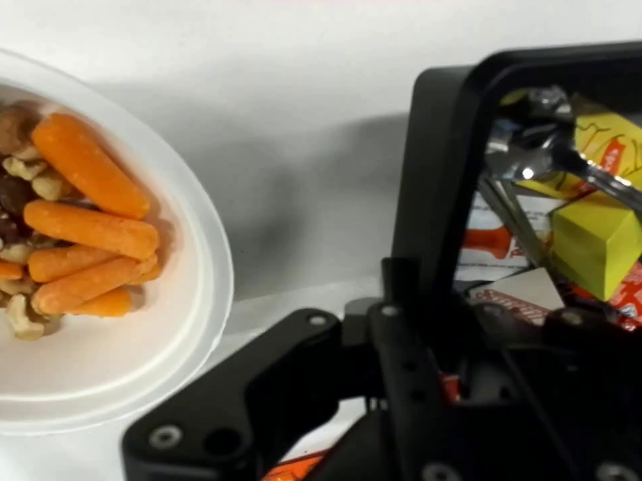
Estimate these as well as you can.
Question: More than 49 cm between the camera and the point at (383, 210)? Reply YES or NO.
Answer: NO.

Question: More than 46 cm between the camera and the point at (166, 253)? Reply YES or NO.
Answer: NO.

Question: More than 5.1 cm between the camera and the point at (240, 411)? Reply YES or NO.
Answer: YES.

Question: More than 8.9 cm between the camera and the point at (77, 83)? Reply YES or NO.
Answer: YES.

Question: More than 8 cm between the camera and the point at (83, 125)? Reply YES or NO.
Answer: YES.

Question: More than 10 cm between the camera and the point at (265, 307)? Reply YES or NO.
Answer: YES.

